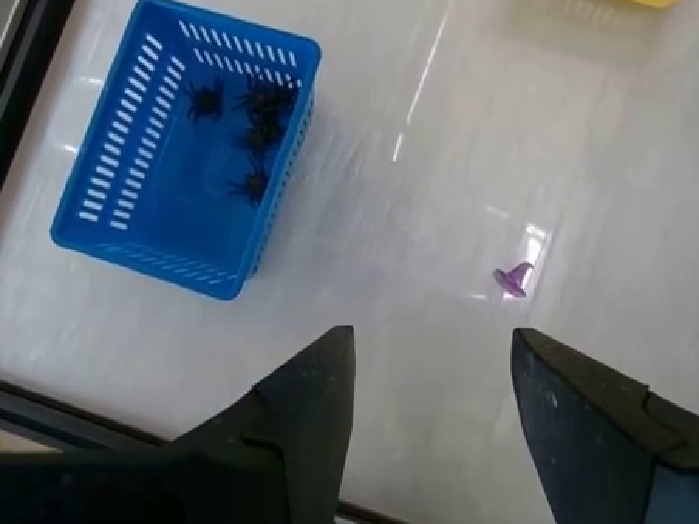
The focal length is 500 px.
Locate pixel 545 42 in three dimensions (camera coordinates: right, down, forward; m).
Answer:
(0.130, -0.146, 0.322)

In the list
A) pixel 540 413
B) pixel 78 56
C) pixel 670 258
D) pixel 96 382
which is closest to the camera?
pixel 540 413

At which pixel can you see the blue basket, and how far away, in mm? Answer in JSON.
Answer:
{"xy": [184, 146], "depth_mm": 341}

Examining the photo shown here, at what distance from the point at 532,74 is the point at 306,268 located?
0.196 metres

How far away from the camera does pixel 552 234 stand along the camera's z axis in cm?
31.1

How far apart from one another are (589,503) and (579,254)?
26.5cm

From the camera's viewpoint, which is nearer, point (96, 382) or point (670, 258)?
point (670, 258)

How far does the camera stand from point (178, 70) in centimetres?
33.8

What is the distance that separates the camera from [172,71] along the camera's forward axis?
0.333 metres

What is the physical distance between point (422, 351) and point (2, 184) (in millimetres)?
307

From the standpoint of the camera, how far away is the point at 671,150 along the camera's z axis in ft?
1.004

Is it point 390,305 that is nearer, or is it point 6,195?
point 390,305

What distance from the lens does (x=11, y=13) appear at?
35.9cm

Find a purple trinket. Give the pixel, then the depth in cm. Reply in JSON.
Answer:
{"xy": [512, 280], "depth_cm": 31.2}

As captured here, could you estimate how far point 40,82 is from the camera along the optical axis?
0.363m

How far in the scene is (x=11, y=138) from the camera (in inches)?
14.10

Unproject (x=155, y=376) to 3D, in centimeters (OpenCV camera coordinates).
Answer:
(-12.5, 7.4, 33.5)

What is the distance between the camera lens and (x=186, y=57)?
33.5cm

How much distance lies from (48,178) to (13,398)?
14.6 centimetres
